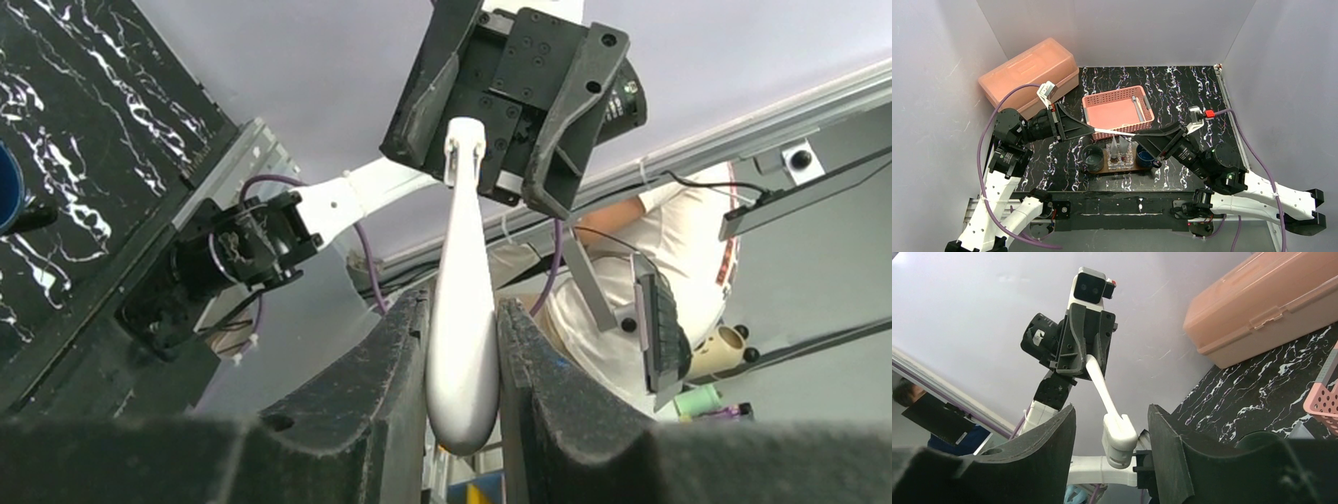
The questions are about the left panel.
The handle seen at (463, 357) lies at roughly 12.9 cm from the camera.
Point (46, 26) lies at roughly 60.1 cm from the camera.
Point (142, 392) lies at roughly 56.2 cm from the camera.
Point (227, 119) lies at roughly 83.4 cm from the camera.
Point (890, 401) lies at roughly 257.5 cm from the camera.
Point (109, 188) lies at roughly 60.6 cm from the camera.
